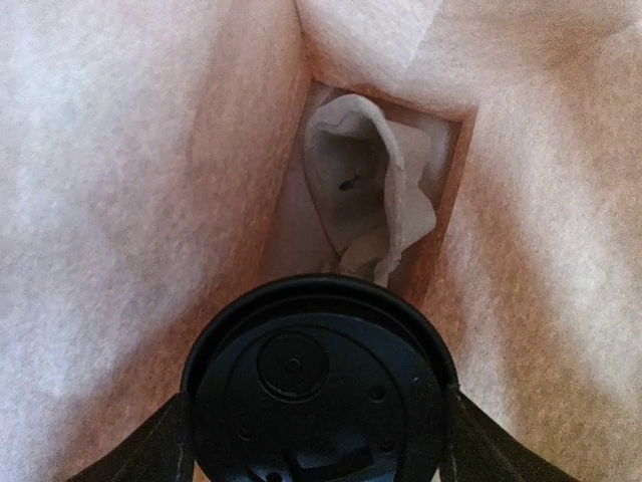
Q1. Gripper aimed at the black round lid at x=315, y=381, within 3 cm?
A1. Yes.

